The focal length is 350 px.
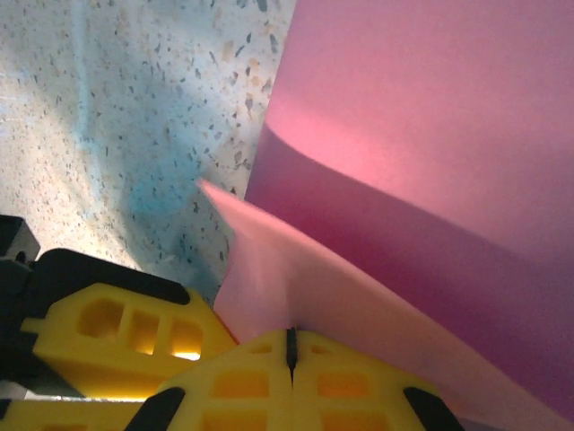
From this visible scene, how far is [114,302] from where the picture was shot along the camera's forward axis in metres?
0.093

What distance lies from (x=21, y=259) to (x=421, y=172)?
4.99 inches

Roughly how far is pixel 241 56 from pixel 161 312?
7.0cm

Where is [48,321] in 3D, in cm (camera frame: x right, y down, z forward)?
(-5.6, 2.4, 8.1)

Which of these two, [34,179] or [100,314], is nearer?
[100,314]

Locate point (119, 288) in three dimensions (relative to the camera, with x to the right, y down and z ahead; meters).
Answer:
(-0.046, 0.019, 0.094)

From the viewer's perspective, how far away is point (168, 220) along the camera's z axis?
0.124m

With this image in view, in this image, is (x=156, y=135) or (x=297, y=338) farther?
(x=156, y=135)

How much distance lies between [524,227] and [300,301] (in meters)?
0.052

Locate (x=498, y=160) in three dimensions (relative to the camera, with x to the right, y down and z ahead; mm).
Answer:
(32, -9, 54)

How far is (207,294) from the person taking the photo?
0.119 m

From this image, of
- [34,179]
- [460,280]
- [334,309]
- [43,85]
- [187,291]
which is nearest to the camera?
[460,280]

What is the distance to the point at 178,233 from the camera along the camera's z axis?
0.399ft

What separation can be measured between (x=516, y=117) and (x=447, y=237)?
22 millimetres

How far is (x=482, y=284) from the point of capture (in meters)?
0.060

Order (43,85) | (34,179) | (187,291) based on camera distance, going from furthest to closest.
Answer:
(34,179), (43,85), (187,291)

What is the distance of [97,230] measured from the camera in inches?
6.69

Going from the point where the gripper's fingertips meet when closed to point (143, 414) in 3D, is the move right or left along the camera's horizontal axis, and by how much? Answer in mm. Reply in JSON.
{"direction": "left", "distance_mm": 25}

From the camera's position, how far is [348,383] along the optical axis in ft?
0.232

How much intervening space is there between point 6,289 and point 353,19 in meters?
0.094

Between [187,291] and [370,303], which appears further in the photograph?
[187,291]

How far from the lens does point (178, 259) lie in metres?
0.126

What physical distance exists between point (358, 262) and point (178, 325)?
57 mm

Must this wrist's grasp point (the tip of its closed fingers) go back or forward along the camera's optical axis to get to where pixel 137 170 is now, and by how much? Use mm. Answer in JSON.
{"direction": "forward", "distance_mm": 36}

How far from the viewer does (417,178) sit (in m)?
0.063

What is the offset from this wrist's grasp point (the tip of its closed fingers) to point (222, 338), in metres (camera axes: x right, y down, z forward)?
(-0.021, 0.001, 0.011)

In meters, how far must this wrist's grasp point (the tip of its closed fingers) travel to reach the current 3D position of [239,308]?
0.022
